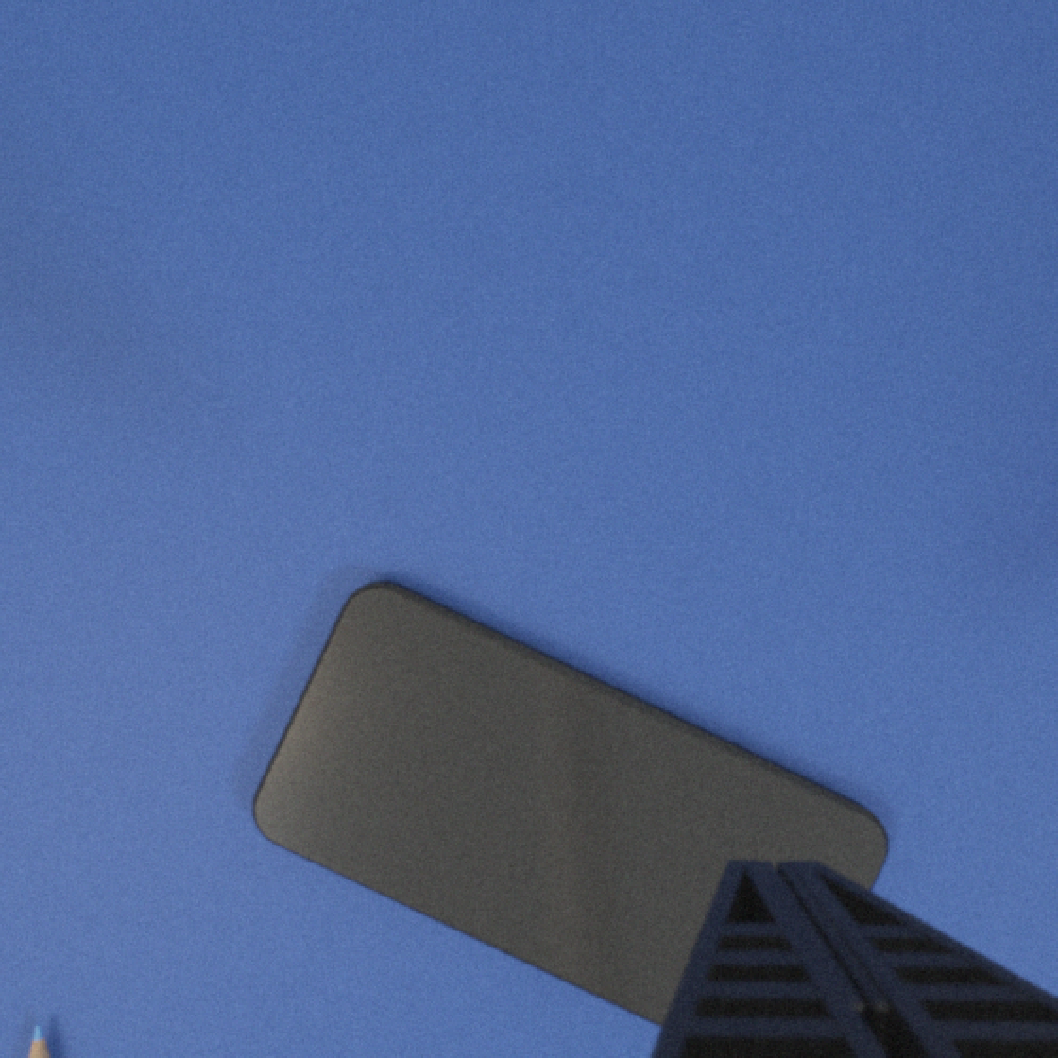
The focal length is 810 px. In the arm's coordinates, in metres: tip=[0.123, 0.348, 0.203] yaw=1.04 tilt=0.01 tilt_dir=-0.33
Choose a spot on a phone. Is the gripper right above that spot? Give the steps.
Phone: at (531, 798)
Where the gripper would land: (648, 695)
Offset right in the picture: about -0.029 m
Offset up in the picture: about -0.024 m
Picture right, in the arm's axes = (cos(yaw), sin(yaw)) = (cos(1.04), sin(1.04)) = (0.506, 0.862)
Picture up, in the arm's axes = (-sin(yaw), cos(yaw)) = (-0.862, 0.506)
Move = offset right * picture right + offset up * picture up = -0.029 * (0.506, 0.862) + (-0.024) * (-0.862, 0.506) = (0.006, -0.037) m
Target = tip + move = (0.123, 0.348) + (0.006, -0.037) = (0.129, 0.311) m
Length of the move = sqrt(0.006^2 + (-0.037)^2) = 0.037 m
Lined up (within 0.02 m)? 0.037 >= 0.02, so no
